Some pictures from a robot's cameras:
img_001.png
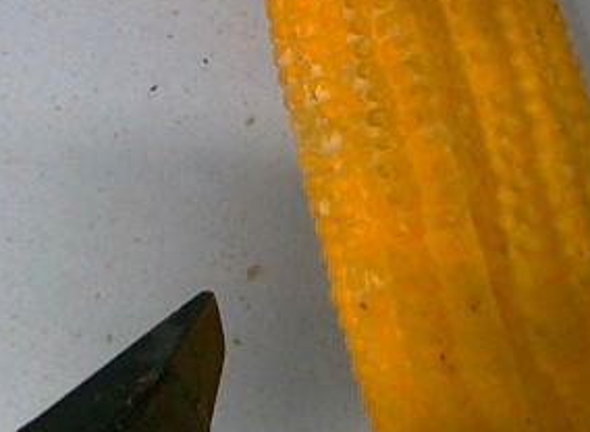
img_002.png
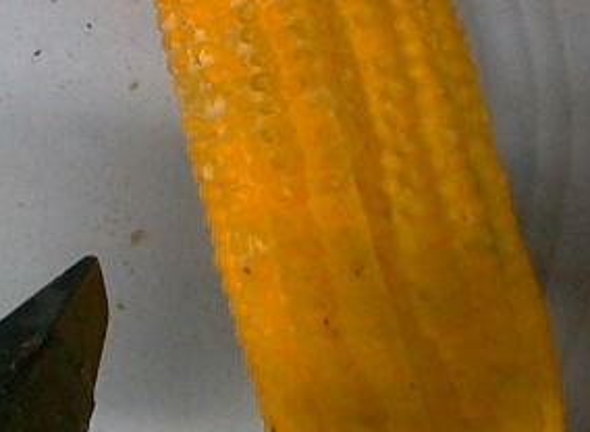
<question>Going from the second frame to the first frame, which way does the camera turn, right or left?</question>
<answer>Left.</answer>
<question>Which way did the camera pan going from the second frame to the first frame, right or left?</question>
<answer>Left.</answer>
